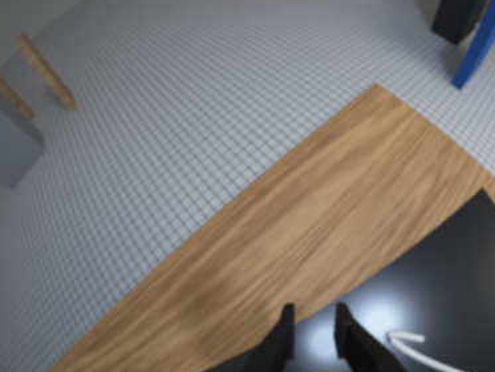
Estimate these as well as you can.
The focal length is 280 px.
To reach point (380, 161), the hand has to go right.
With respect to the gripper tips, the lateral displacement of point (73, 367) is 25 centimeters left.
The depth at point (380, 161) is 28 centimeters.
Point (73, 367) appears at a camera distance of 20 centimeters.
